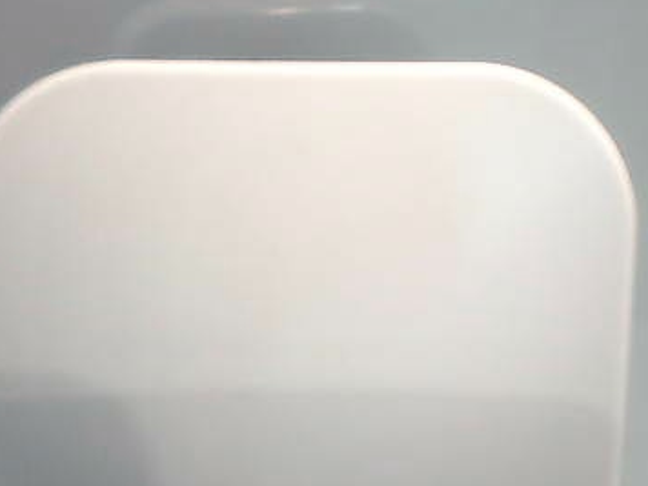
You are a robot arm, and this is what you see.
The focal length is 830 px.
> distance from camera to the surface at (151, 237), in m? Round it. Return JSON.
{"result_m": 0.08}
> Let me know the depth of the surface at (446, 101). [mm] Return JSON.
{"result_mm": 81}
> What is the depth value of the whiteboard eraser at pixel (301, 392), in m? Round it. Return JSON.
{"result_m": 0.09}
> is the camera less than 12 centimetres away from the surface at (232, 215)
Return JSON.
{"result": true}
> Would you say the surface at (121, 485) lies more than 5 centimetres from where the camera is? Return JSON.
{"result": true}
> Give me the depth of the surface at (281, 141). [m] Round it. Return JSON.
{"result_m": 0.08}
